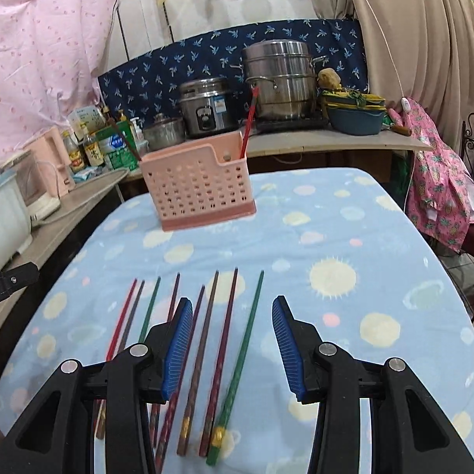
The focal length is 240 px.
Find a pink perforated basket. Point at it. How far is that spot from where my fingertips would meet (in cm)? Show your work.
Where the fingertips would meet: pixel (234, 311), depth ≈ 12.9 cm
Pink perforated basket: pixel (200, 186), depth ≈ 40.6 cm
Forward = object depth - fingertip depth = 40.6 - 12.9 = 27.7 cm
Right of the fingertips ≈ -5.6 cm
Down from the fingertips ≈ -13.8 cm
Distance = sqrt(forward^2 + right^2 + down^2) = sqrt(27.7^2 + (-5.6)^2 + (-13.8)^2) = 31.4 cm
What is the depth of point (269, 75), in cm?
69.5
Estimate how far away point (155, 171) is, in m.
0.389
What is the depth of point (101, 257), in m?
0.433
